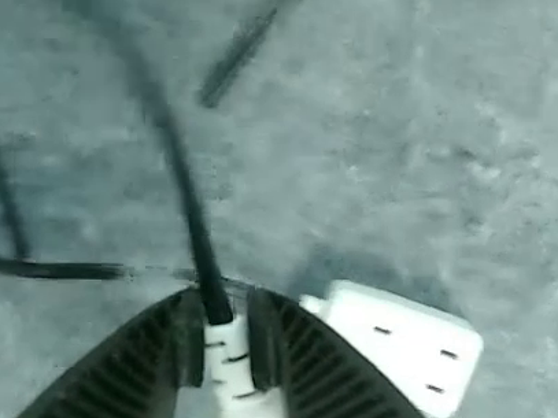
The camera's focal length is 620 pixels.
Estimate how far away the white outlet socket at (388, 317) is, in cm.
19.0
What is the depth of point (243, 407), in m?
0.11
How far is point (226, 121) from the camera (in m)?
0.21
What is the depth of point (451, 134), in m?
0.20
